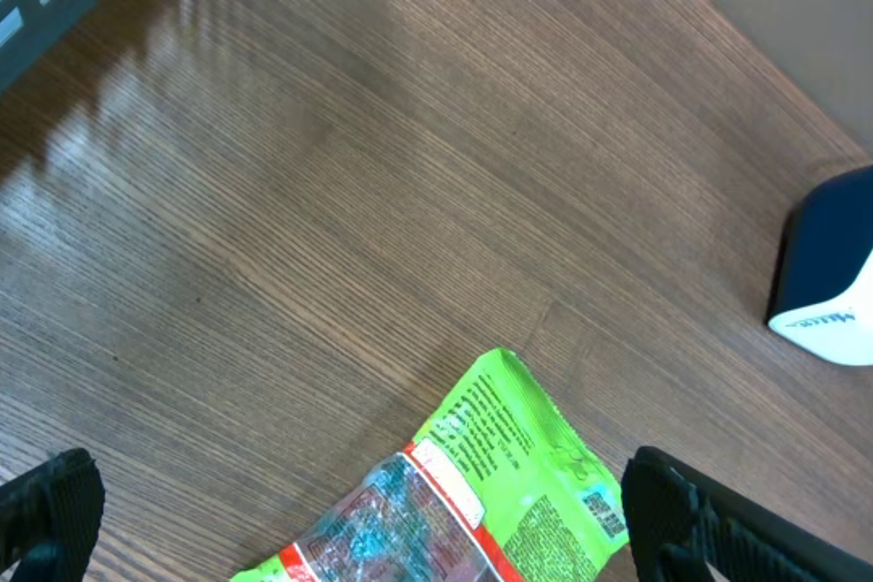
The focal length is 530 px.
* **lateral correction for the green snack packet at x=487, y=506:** right: 6.1cm
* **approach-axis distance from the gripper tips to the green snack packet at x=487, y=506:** 11.4cm
